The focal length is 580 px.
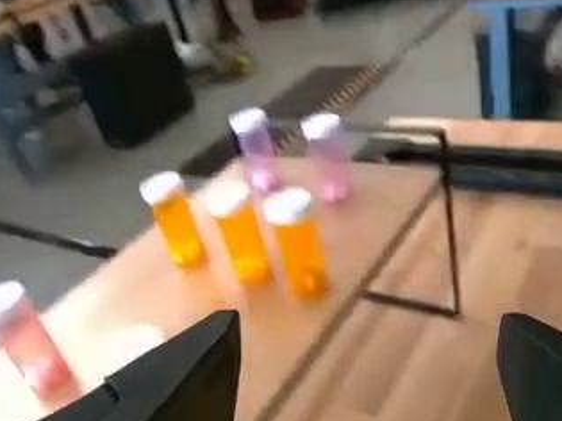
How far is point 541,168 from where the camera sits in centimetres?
65.0

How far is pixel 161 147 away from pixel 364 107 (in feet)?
3.712

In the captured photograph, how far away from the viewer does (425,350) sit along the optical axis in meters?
0.477

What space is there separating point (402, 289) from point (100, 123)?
121.51 inches

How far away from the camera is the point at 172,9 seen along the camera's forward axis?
406.1cm

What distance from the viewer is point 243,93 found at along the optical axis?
3682 mm

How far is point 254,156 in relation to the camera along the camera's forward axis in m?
0.454

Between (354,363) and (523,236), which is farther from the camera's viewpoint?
(523,236)

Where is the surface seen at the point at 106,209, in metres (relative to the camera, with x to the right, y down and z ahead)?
(-0.802, -0.001, 2.749)

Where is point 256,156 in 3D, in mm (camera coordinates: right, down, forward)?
(-18, -42, 454)

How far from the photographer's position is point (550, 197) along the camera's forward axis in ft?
2.014

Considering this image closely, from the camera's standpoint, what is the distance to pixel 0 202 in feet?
10.229

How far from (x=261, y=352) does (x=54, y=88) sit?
10.989ft

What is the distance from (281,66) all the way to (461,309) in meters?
3.607

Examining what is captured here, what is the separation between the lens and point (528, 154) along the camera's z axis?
0.669 m

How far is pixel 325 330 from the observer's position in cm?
31.7

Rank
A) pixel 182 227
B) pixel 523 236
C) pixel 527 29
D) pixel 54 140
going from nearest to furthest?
pixel 182 227 → pixel 523 236 → pixel 527 29 → pixel 54 140

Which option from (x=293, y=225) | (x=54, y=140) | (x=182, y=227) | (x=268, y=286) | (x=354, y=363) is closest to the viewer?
(x=293, y=225)

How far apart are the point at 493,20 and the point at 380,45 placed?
237.1cm

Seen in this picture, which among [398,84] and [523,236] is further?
[398,84]

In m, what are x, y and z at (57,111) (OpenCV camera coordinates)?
(-1.272, -0.564, 3.455)

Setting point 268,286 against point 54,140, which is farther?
point 54,140

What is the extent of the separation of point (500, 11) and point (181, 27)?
2998mm
